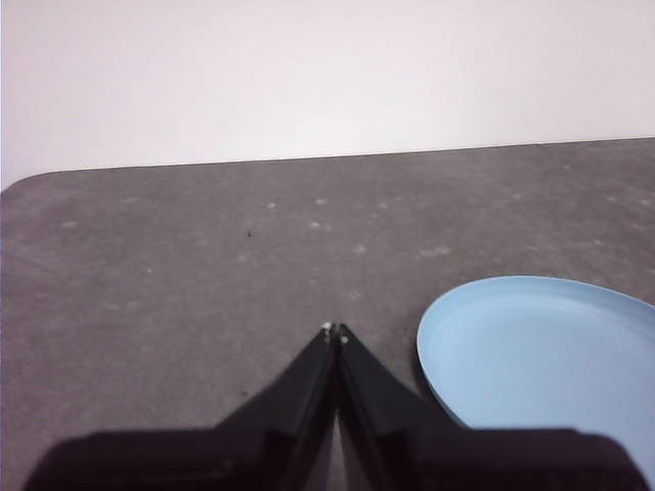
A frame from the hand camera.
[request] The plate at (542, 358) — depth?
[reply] That's 33.6 centimetres.
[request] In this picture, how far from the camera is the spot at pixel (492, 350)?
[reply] I'd say 34.4 centimetres.
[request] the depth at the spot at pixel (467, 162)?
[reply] About 76.6 centimetres from the camera.
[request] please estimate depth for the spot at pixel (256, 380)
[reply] Looks like 32.3 centimetres.
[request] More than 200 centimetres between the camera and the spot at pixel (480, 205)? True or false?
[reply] false
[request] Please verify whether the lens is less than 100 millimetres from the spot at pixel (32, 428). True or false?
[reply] false
